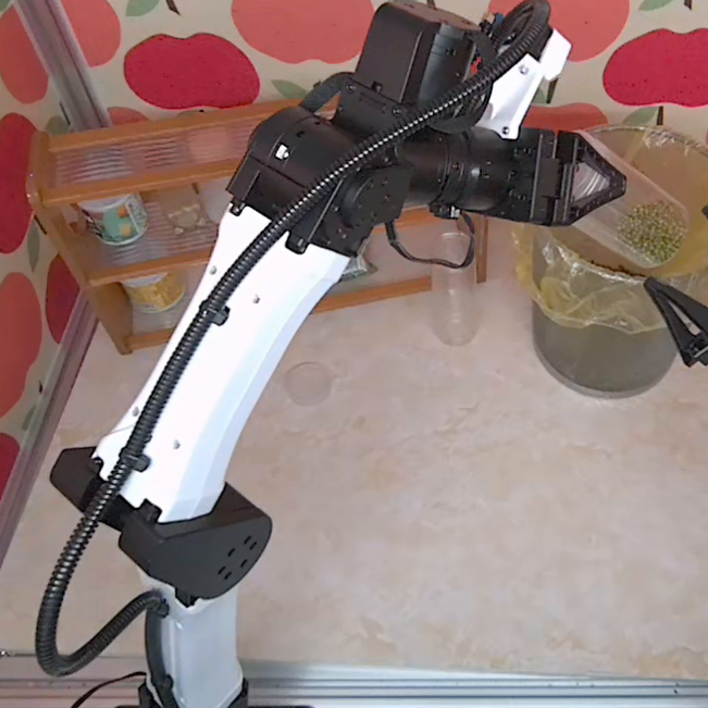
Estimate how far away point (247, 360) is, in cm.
44.1
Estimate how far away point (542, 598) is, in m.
0.846
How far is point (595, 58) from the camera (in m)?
1.113
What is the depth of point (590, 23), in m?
1.071
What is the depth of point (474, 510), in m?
0.907
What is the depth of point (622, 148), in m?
0.924
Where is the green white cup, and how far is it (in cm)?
(123, 220), 92.9 cm
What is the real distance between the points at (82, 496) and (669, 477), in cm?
68.1
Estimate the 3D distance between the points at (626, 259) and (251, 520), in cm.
35.6
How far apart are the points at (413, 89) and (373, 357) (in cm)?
61.7
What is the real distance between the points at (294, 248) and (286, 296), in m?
0.027
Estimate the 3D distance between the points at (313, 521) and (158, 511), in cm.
49.2
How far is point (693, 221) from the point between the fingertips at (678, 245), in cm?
2.4
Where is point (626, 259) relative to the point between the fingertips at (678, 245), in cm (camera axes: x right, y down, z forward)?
-4.1, 1.2, 0.5
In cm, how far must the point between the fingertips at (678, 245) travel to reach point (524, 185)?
18.3
